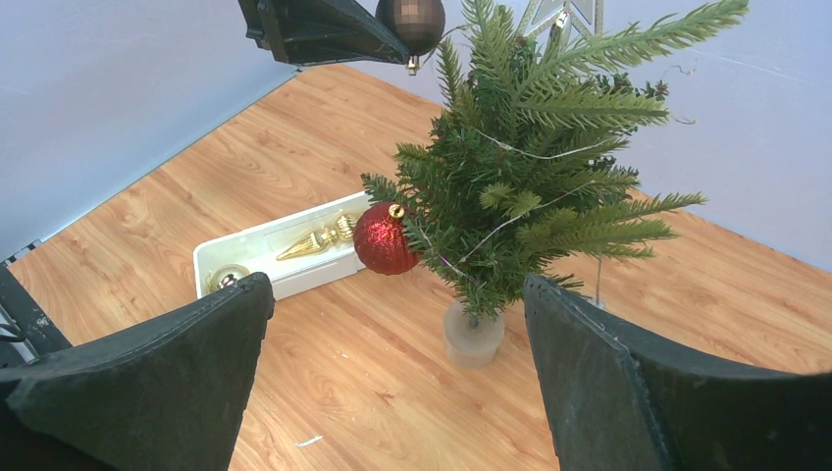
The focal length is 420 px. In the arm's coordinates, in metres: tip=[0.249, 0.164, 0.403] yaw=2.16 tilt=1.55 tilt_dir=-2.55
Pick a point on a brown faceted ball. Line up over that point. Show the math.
Brown faceted ball: pixel (411, 19)
Going straight down, the gripper lands: below the picture
Offset right in the picture ≈ 0.006 m
Offset up in the picture ≈ 0.197 m
Picture right, in the arm's axes = (cos(yaw), sin(yaw)) = (cos(2.16), sin(2.16)) = (-0.556, 0.831)
Picture up, in the arm's axes = (-sin(yaw), cos(yaw)) = (-0.831, -0.556)
Move = offset right × picture right + offset up × picture up = 0.006 × (-0.556, 0.831) + 0.197 × (-0.831, -0.556) = (-0.167, -0.105) m
New position = tip + move = (0.249, 0.164) + (-0.167, -0.105) = (0.082, 0.059) m
Distance to move = √((-0.167)² + (-0.105)²) = 0.197 m
Lined up already (within 0.02 m)? 0.197 ≥ 0.02, so no
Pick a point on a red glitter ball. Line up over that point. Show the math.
Red glitter ball: pixel (386, 254)
Going straight down, the gripper lands: below the picture
Offset right in the picture ≈ -0.018 m
Offset up in the picture ≈ 0.103 m
Picture right, in the arm's axes = (cos(yaw), sin(yaw)) = (cos(2.16), sin(2.16)) = (-0.556, 0.831)
Picture up, in the arm's axes = (-sin(yaw), cos(yaw)) = (-0.831, -0.556)
Move = offset right × picture right + offset up × picture up = -0.018 × (-0.556, 0.831) + 0.103 × (-0.831, -0.556) = (-0.076, -0.072) m
New position = tip + move = (0.249, 0.164) + (-0.076, -0.072) = (0.173, 0.092) m
Distance to move = √((-0.076)² + (-0.072)²) = 0.105 m
Lined up already (within 0.02 m)? 0.105 ≥ 0.02, so no
